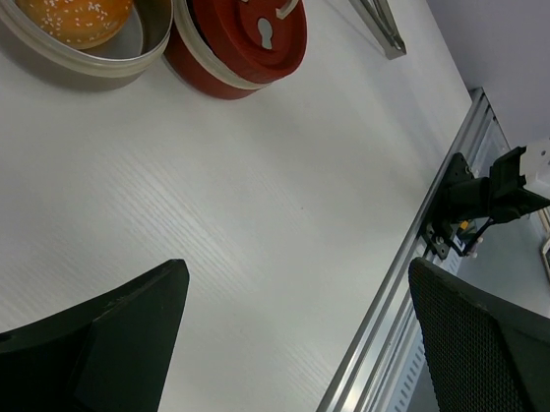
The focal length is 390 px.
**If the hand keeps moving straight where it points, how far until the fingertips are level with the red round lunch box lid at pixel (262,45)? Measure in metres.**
0.220

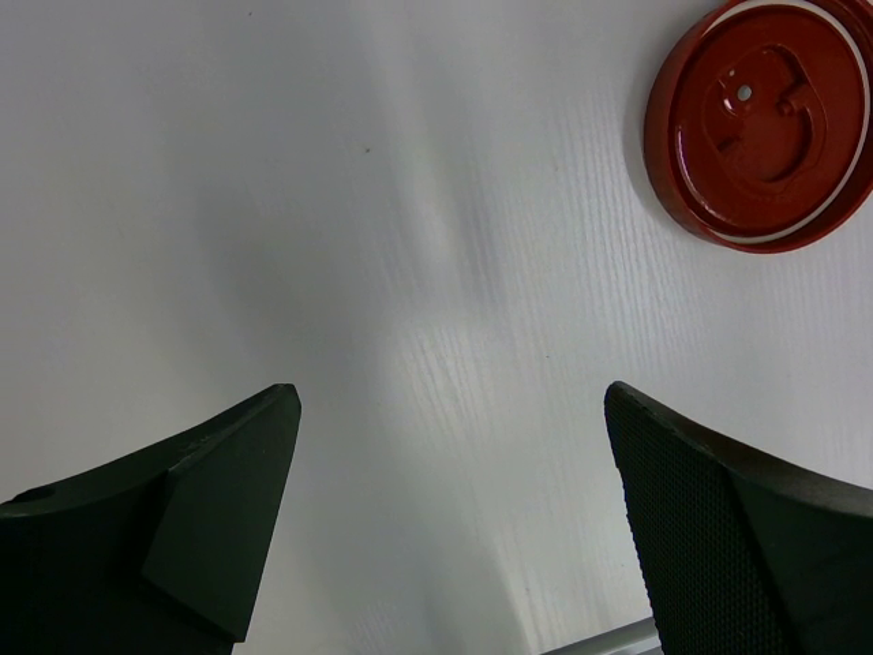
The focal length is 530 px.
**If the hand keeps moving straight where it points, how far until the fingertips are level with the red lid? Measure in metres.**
0.148

